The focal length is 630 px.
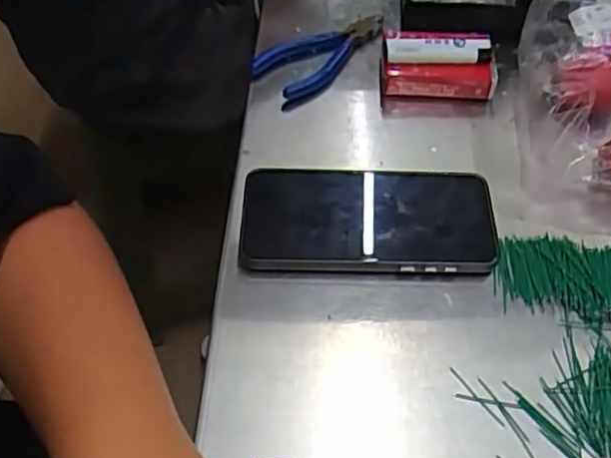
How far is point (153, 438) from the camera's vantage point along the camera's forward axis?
0.837ft

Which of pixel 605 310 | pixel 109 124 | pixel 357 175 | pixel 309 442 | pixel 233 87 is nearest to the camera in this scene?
pixel 309 442

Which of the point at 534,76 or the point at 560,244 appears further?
the point at 534,76

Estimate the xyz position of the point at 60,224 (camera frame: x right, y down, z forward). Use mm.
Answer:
(-131, -2, 355)

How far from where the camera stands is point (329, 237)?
40.0cm

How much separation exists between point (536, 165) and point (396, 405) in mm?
212

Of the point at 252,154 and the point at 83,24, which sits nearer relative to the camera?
the point at 252,154

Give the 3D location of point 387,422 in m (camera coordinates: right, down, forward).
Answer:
(0.045, 0.105, 0.333)

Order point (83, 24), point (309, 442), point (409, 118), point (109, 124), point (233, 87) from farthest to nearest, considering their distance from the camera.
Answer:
point (109, 124), point (233, 87), point (83, 24), point (409, 118), point (309, 442)

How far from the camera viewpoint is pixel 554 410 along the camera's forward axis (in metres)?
0.343

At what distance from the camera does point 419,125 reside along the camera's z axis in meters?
0.507

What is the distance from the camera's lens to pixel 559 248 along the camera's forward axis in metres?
0.402

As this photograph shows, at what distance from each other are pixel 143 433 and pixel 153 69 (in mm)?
599

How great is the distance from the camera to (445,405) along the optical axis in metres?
0.343

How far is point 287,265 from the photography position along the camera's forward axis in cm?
39.6

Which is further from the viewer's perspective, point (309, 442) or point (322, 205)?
point (322, 205)

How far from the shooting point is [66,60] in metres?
0.773

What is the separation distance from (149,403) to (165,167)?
0.665 metres

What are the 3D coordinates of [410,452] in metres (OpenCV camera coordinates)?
(0.056, 0.119, 0.324)

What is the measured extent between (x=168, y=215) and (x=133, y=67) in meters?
0.277

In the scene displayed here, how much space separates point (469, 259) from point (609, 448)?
0.136 meters

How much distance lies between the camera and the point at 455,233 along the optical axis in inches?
15.80

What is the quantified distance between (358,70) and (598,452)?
34.4 centimetres
